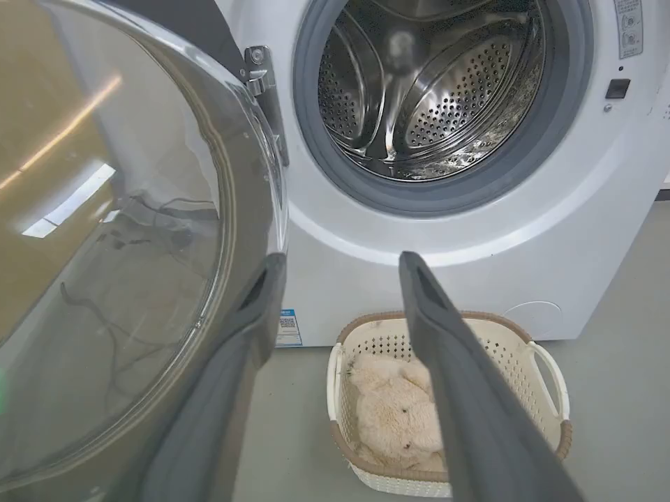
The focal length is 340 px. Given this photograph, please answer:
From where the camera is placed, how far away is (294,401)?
0.65 meters

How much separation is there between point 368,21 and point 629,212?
22.90 inches

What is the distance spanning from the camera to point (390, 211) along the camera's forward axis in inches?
19.77

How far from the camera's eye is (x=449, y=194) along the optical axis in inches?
19.12

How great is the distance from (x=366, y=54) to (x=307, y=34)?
39.8 cm

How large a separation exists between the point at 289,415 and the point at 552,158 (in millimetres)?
596

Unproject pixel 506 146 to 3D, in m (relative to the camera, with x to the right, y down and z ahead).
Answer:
(0.236, -0.144, 0.454)

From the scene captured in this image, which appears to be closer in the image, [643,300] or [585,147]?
[585,147]

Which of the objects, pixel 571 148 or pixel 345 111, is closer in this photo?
pixel 571 148

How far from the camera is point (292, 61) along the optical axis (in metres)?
0.39

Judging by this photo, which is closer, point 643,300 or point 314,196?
point 314,196

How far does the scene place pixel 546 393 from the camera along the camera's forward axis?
460 millimetres

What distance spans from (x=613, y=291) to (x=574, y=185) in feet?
1.57

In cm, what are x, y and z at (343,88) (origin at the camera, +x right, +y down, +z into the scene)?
(1.9, -36.8, 76.2)

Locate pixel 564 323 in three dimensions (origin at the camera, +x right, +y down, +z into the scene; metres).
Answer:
(0.426, 0.135, 0.610)

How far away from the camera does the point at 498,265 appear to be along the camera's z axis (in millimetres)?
529

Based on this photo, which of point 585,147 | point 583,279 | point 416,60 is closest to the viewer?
point 585,147

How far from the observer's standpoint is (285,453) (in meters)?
0.58

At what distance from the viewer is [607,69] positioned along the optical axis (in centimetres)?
36.1

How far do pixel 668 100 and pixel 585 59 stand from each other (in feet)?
0.37

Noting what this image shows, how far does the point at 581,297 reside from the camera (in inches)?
22.27

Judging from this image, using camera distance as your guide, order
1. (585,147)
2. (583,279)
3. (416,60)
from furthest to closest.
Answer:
(416,60) > (583,279) > (585,147)

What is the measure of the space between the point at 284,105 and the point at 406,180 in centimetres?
20.0
